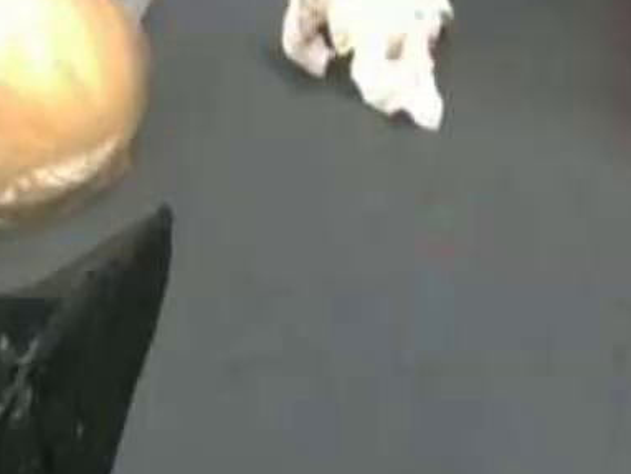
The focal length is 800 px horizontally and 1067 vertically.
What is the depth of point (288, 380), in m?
0.20
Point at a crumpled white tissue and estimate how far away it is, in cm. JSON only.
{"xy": [367, 17], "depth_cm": 29.9}
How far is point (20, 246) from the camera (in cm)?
23.4
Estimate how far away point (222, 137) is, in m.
0.29
